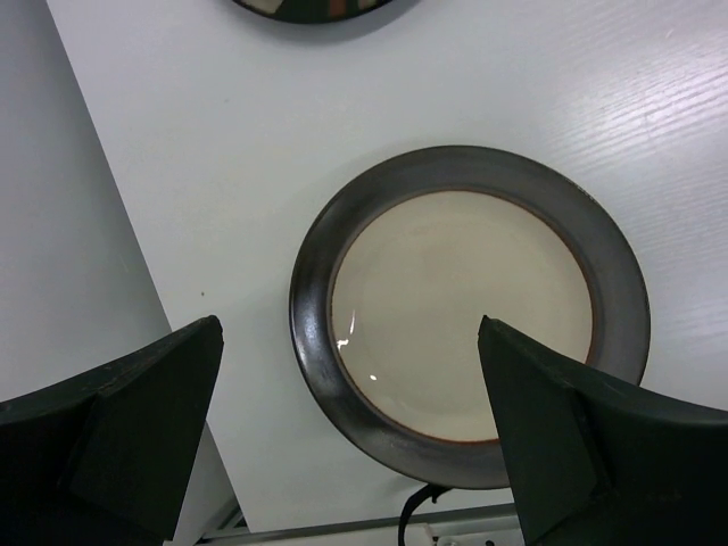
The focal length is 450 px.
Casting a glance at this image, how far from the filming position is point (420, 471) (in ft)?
0.993

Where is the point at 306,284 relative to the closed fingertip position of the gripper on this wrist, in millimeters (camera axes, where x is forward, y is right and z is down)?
(157, -36, -11)

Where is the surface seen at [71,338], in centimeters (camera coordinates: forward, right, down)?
(37.9, -25.6, 5.6)

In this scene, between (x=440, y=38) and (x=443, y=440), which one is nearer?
(x=440, y=38)

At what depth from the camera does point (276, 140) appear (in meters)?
0.322

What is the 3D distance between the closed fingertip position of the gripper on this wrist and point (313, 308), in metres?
0.164

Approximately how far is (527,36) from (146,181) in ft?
0.989

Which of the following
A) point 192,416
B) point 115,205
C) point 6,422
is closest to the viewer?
point 6,422

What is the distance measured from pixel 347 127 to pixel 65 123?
26.6cm

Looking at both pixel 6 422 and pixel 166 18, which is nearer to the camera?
pixel 6 422

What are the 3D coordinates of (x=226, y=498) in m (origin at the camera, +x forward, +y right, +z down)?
(0.455, -0.146, 0.232)

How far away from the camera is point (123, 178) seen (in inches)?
14.55

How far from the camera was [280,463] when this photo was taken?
1.211ft

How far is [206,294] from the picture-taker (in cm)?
36.4

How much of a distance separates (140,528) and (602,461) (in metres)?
0.096

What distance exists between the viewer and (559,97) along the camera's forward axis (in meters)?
0.264

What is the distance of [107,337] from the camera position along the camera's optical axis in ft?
1.337

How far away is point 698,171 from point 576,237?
0.247ft

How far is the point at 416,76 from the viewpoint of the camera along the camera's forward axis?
286 mm

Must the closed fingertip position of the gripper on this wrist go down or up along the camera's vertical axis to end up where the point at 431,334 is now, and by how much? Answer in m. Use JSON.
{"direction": "down", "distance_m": 0.024}

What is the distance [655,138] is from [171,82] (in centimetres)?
33.5

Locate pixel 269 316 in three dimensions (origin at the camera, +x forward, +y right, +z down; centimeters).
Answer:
(34.9, -7.8, 3.4)

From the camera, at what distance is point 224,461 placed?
0.387m

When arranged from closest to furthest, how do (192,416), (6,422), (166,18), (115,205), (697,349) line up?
(6,422)
(192,416)
(697,349)
(166,18)
(115,205)

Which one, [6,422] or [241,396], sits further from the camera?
[241,396]

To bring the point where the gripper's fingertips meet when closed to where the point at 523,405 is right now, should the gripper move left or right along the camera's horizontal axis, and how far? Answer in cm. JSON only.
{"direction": "right", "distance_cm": 4.5}

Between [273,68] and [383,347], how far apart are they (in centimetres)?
21.3
